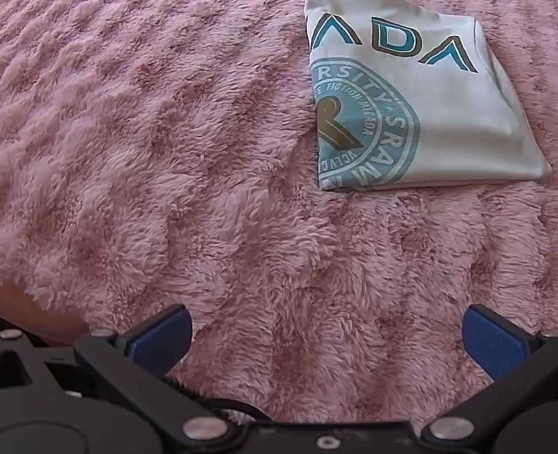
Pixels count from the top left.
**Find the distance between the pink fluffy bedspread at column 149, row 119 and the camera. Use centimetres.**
approx. 40.1 cm

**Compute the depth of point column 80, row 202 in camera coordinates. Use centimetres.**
approx. 36.6 cm

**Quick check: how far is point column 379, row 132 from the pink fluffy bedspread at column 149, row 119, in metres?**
approx. 0.228 m

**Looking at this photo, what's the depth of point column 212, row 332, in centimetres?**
approx. 31.7 cm

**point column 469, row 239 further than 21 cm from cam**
yes

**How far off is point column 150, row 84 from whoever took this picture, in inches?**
approx. 16.9 in

